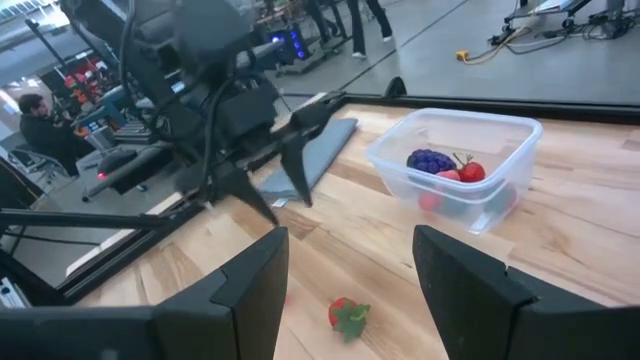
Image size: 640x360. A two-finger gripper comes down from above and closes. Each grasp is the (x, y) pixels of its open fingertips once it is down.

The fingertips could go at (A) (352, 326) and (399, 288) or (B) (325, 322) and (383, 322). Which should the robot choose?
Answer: B

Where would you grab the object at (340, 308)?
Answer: [[328, 339], [379, 303]]

